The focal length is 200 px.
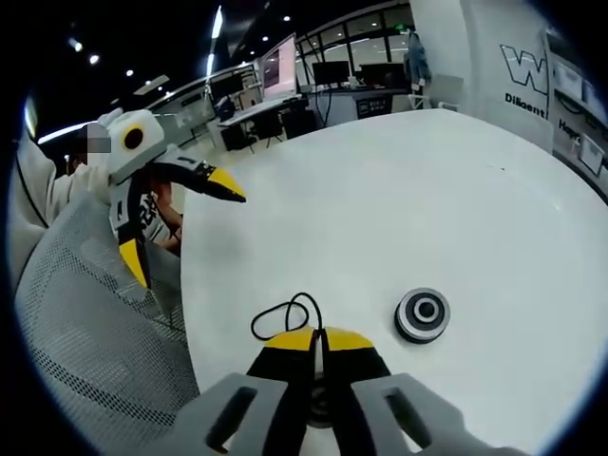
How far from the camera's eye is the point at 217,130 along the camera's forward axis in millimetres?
3187

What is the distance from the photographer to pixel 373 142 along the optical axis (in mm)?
418

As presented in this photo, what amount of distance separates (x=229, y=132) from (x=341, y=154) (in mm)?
3734

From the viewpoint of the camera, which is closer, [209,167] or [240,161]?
[209,167]

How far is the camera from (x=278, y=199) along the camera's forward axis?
302 mm

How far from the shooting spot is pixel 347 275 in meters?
0.181

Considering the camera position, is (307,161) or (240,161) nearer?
(307,161)

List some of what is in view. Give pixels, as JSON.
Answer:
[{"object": "pinched ring", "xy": [286, 318]}]

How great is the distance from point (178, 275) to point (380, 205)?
0.965 ft

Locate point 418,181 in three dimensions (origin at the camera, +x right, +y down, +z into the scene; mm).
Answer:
(161, -79, 271)

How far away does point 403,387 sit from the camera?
0.149 ft

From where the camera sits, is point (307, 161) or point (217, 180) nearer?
point (217, 180)

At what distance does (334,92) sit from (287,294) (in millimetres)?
2321

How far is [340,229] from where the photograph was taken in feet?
0.746

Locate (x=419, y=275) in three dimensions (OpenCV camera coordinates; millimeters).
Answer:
(97, 39, 163)

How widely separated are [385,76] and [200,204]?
2.517 metres

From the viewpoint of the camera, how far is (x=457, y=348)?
106 millimetres

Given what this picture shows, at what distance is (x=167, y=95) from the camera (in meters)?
3.081
